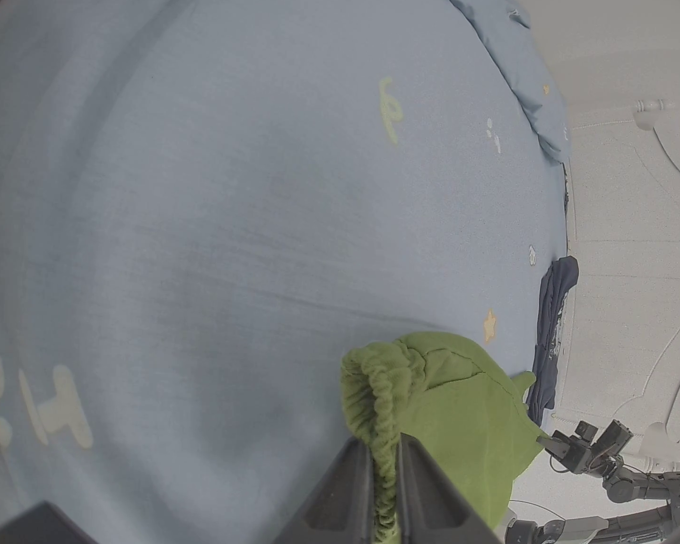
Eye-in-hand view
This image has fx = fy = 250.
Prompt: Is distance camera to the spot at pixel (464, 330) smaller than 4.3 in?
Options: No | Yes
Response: No

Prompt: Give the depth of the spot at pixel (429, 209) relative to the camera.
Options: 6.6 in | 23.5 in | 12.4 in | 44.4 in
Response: 6.6 in

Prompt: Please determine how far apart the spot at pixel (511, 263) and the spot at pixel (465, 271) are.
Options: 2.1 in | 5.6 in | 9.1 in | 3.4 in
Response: 5.6 in

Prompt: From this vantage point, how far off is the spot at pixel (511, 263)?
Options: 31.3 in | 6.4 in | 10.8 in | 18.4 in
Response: 10.8 in

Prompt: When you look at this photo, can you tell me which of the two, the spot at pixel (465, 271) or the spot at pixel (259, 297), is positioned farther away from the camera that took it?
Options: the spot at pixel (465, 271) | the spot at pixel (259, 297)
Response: the spot at pixel (465, 271)

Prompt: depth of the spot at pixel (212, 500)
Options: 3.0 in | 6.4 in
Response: 3.0 in

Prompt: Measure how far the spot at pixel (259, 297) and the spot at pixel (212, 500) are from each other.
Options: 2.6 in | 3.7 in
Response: 3.7 in

